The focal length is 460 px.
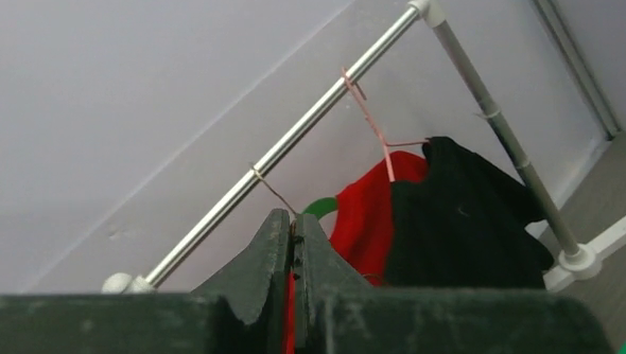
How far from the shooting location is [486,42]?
85.8cm

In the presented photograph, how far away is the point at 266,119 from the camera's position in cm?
70.0

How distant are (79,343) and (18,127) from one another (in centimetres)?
65.0

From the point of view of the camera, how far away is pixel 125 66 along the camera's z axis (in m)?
0.615

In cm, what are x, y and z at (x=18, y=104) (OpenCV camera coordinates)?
(-37.6, -9.3, 56.6)

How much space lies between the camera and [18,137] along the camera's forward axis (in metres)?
0.568

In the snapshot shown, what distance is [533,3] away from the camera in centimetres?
89.6

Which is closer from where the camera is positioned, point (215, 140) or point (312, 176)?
point (215, 140)

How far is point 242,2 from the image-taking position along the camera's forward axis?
67.3cm

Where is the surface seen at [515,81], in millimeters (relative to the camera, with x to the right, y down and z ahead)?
(390, -186, 892)

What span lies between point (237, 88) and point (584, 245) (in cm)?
62.7

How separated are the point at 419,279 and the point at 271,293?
39.1cm

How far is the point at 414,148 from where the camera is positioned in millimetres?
798

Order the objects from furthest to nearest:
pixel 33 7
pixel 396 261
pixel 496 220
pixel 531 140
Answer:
pixel 531 140, pixel 496 220, pixel 33 7, pixel 396 261

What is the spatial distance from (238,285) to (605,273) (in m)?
0.840

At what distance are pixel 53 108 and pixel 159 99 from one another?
0.445 feet

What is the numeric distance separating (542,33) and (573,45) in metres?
0.067

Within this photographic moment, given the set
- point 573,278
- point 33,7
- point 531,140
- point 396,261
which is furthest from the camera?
point 531,140

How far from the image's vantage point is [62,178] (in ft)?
1.941

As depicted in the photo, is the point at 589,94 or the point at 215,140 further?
the point at 589,94

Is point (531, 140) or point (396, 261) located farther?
point (531, 140)

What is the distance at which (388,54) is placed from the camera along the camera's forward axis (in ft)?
2.535

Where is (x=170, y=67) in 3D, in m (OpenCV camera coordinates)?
(-0.203, -0.156, 0.639)
